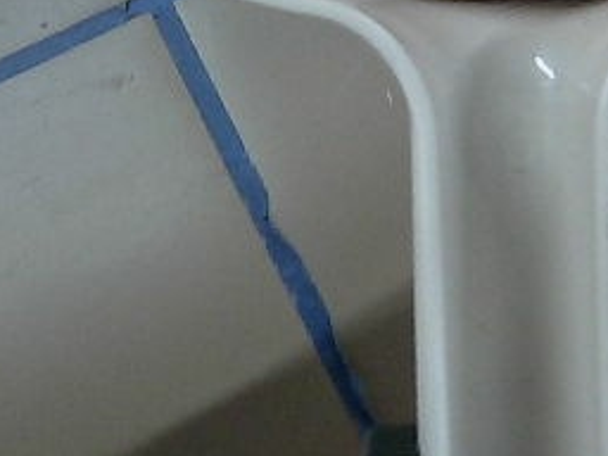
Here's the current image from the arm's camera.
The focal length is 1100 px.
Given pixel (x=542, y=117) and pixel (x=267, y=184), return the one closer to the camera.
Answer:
pixel (x=542, y=117)
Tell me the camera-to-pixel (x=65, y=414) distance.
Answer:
41.9 cm
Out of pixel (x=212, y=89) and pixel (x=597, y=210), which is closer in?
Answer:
pixel (x=597, y=210)
